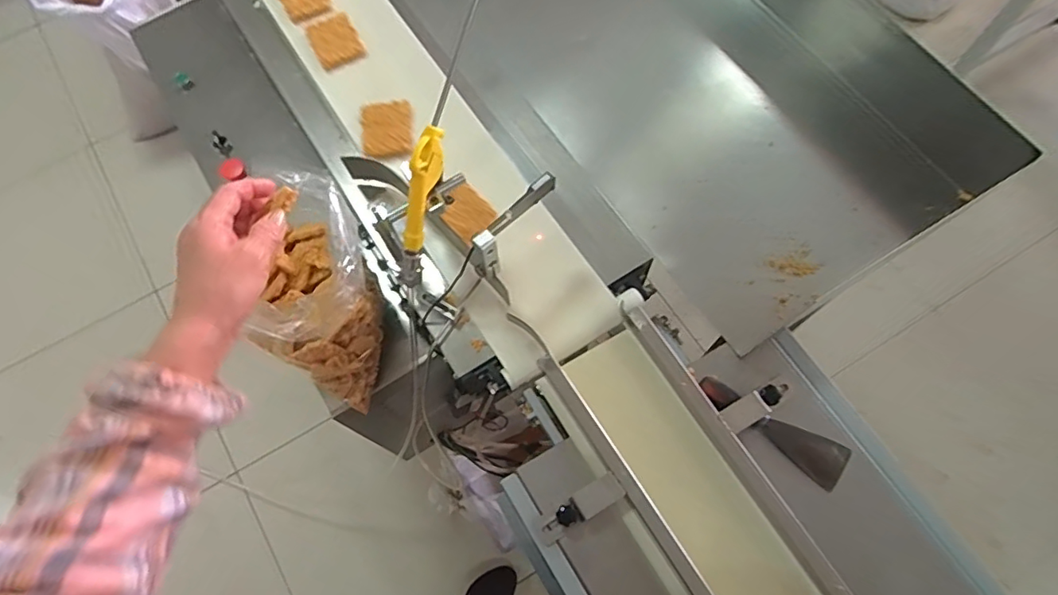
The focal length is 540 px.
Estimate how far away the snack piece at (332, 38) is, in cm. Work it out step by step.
Endpoints: (322, 17), (347, 66)
Actual size ≈ 8.2 cm
Apparent size = √((347 - 322)² + (66 - 17)²) = 55 px
Distance = focal length · actual size / apparent size = 540 · 8.2 / 55 = 80.5 cm
